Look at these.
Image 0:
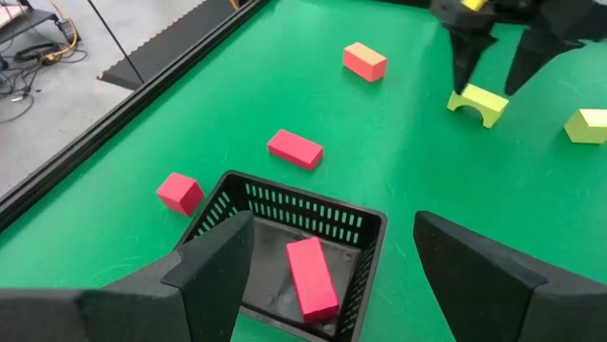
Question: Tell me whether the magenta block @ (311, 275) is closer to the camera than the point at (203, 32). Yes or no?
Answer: yes

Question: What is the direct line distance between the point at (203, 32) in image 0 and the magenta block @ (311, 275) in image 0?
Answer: 255.6 cm

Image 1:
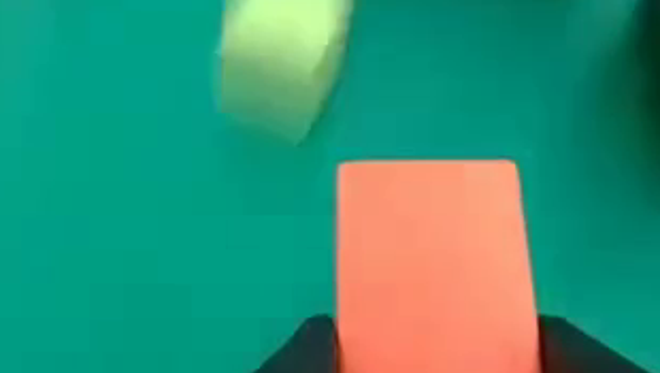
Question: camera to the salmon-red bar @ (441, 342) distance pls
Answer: 9.1 cm

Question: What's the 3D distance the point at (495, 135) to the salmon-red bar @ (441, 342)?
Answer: 13.6 cm

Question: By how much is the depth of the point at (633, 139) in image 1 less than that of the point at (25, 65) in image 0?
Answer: 209.1 cm

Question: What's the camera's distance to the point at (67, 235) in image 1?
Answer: 17.7 cm

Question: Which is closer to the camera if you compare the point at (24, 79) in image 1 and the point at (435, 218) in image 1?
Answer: the point at (435, 218) in image 1

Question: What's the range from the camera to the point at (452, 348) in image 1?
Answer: 9.1 cm

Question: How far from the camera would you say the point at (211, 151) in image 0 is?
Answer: 40.0 cm

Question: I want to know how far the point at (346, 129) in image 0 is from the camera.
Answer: 41.2 cm

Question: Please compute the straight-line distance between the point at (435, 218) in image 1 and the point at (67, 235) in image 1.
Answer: 11.2 cm

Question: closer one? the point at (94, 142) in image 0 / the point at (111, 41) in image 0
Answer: the point at (94, 142) in image 0

